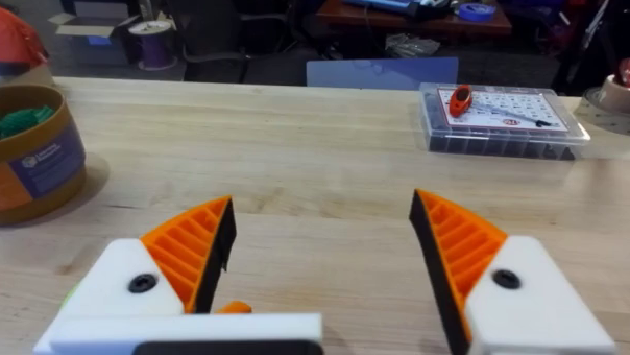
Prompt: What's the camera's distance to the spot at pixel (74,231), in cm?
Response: 38.7 centimeters.

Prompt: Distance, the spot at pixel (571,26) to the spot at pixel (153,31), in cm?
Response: 306.2 centimeters.

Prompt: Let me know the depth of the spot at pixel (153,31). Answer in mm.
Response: 2674 millimeters.

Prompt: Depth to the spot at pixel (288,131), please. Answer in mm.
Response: 534 millimeters.

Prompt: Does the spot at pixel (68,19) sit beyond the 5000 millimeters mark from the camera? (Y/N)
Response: N.

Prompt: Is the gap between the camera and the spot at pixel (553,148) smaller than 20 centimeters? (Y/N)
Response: N.

